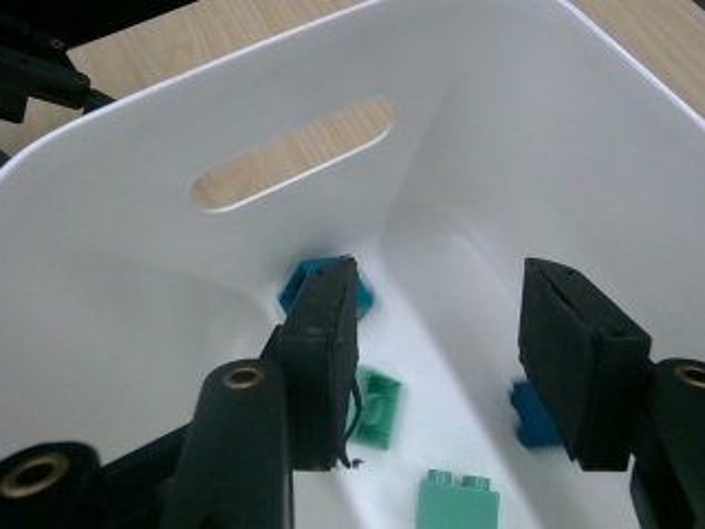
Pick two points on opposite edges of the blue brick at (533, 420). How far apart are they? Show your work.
Physical span: about 3.2 cm
Opposite edges: (520, 380), (543, 449)
Span in pixels = sqrt((543 - 520)^2 + (449 - 380)^2) = 73 px
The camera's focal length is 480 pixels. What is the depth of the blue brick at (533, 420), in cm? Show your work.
Distance from the camera = focal length * physical span / span in pixels = 480 * 3.2 / 73 = 21.0 cm
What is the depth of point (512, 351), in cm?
24.1
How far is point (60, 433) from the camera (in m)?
0.119
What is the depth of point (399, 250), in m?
0.263
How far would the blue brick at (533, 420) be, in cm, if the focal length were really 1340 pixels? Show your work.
Distance from the camera = focal length * physical span / span in pixels = 1340 * 3.2 / 73 = 58.7 cm
